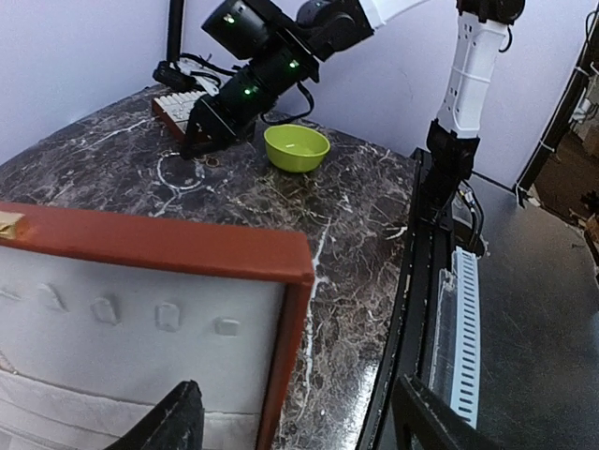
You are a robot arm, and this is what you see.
Weighing the spot at (157,23) against the spot at (469,235) for camera distance, the nearer is the spot at (469,235).
The spot at (423,320) has a depth from the camera of 36.4 cm.
The scene depth at the spot at (177,170) is 49.4 cm.
Weighing the spot at (211,47) against the spot at (98,52) for camera distance, the nearer is the spot at (98,52).
The spot at (320,312) appears at a camera distance of 34.5 cm.
The 3D distance between the spot at (157,23) and the spot at (98,52) comes to 21.2 cm.
Measured point to point, the spot at (469,235) and the spot at (211,47) are 78.9 cm apart.
